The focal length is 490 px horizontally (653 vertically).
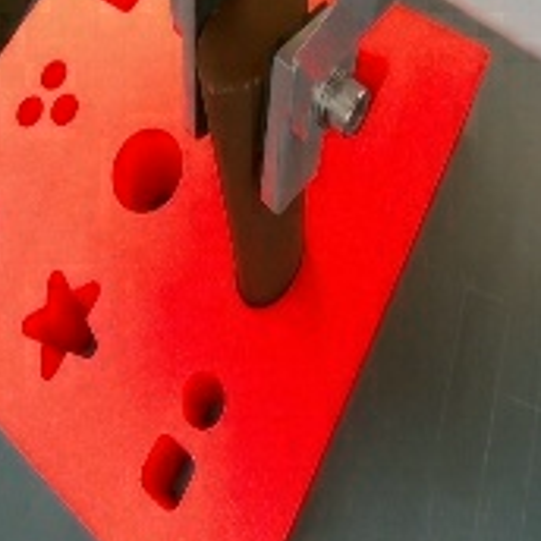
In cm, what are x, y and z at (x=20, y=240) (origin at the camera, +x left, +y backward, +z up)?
(11.8, -22.2, 1.0)

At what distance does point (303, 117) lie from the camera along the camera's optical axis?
0.110m

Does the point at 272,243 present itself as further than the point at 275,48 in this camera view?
Yes

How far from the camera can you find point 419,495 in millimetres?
229

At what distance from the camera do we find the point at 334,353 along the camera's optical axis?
199 millimetres

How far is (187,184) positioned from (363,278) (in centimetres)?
8.5

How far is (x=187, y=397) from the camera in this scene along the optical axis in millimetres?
202

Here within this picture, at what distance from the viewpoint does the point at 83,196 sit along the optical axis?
227 millimetres

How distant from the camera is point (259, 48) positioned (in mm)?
119

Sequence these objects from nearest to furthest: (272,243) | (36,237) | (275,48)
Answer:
(275,48), (272,243), (36,237)

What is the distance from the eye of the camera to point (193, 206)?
0.727 feet

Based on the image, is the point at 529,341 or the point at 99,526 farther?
the point at 529,341

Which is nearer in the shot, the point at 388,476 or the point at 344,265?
the point at 344,265

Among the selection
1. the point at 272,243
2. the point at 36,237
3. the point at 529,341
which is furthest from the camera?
the point at 529,341

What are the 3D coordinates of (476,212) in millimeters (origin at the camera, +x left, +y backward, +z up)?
(-106, -266, 23)

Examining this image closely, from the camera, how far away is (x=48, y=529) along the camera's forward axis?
0.760ft

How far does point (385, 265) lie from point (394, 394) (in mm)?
57

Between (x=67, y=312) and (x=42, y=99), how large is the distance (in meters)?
0.088

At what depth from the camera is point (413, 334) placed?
0.249 metres

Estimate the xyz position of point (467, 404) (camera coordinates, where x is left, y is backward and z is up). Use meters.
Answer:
(-0.090, -0.239, -0.046)

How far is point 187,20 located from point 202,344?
107 millimetres

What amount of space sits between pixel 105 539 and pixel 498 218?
21.8 cm

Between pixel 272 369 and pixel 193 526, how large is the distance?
2.09 inches
